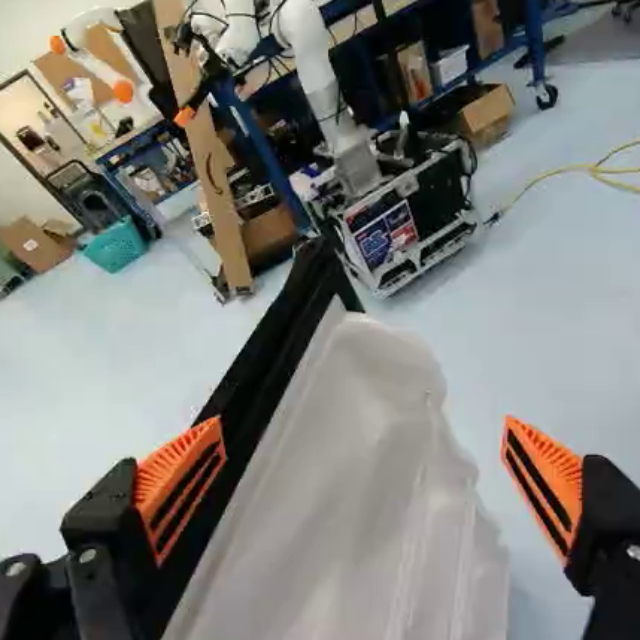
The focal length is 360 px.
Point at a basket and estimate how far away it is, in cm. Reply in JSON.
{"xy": [117, 245], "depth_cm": 342.9}
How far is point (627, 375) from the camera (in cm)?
94.3
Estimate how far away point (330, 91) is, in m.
1.183
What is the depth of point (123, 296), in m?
2.984
